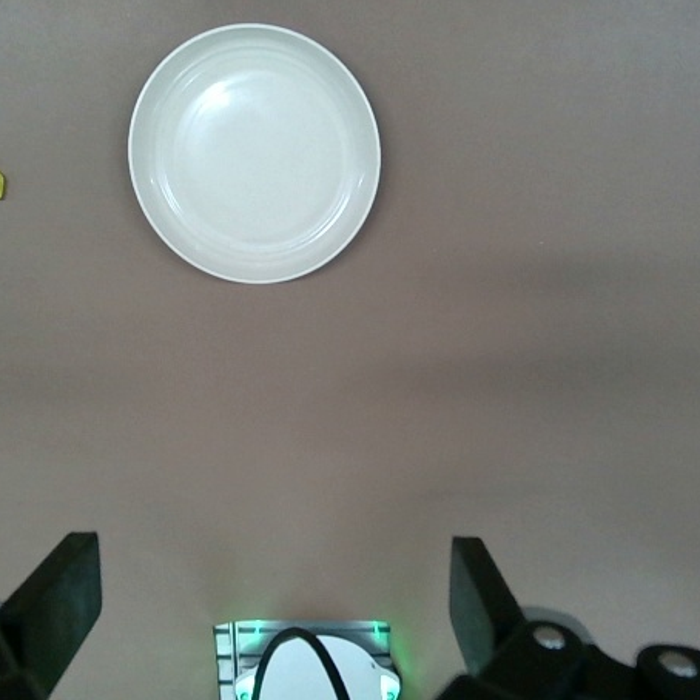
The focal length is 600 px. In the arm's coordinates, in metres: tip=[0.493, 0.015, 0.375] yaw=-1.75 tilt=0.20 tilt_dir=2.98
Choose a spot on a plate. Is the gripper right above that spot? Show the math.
Plate: pixel (256, 145)
Where the gripper would land: (301, 271)
Error right in the image ≈ -0.035 m
Error up in the image ≈ 0.101 m
Image right, in the arm's axes = (cos(yaw), sin(yaw)) = (cos(-1.75), sin(-1.75)) = (-0.178, -0.984)
Image up, in the arm's axes = (-sin(yaw), cos(yaw)) = (0.984, -0.178)
Move = error right * image right + error up * image up = -0.035 * (-0.178, -0.984) + 0.101 * (0.984, -0.178) = (0.106, 0.016) m
New position = tip + move = (0.493, 0.015) + (0.106, 0.016) = (0.599, 0.031) m
Length of the move = sqrt(0.106^2 + 0.016^2) = 0.107 m
Lined up (within 0.02 m)? 0.107 >= 0.02, so no
